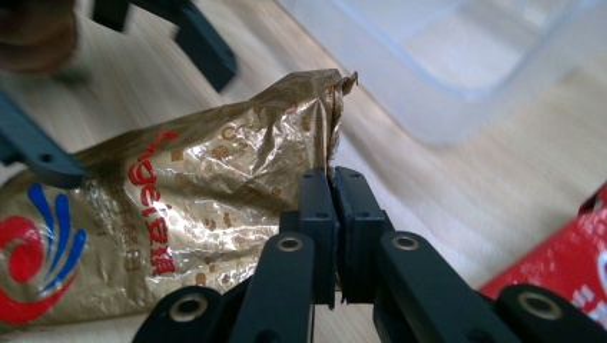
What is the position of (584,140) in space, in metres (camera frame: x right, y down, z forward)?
(0.151, -0.016, 0.166)

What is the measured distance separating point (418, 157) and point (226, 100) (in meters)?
0.122

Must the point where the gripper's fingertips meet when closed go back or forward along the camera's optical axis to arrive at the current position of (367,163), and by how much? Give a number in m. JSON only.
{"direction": "forward", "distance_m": 0.058}

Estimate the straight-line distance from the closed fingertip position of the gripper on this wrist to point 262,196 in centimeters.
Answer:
2.4

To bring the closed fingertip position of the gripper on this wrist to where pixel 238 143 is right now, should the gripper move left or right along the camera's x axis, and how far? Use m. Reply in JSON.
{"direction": "left", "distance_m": 0.032}

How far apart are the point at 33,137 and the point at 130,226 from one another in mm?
48

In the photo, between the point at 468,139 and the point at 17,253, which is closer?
the point at 17,253

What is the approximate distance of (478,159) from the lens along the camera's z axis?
6.54 inches

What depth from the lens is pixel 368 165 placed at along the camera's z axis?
170 millimetres

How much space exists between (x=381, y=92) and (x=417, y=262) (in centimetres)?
14.8

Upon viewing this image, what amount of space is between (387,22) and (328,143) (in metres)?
0.155

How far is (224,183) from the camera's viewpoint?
11.1cm

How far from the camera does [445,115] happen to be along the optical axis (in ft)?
0.593

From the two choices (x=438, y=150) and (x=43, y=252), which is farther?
(x=438, y=150)

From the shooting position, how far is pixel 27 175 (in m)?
0.139

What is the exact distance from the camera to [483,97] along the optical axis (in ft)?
0.604

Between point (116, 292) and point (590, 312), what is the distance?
175 millimetres

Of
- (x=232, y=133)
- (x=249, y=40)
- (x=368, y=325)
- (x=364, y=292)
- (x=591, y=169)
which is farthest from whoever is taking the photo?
(x=249, y=40)

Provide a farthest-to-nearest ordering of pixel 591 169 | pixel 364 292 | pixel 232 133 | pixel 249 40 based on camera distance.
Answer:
pixel 249 40 → pixel 591 169 → pixel 232 133 → pixel 364 292

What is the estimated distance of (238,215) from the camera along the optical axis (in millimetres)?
115

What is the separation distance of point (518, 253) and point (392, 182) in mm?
65

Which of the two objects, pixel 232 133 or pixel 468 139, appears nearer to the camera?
pixel 232 133

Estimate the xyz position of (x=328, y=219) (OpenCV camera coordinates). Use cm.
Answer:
(0.6, 1.2, 7.5)

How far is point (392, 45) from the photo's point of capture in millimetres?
210

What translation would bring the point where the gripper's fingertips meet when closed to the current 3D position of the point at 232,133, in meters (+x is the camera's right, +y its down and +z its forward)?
(-0.034, -0.020, 0.000)

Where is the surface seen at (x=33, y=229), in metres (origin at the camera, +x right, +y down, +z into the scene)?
(-0.116, 0.025, 0.133)

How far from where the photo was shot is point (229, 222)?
11.5cm
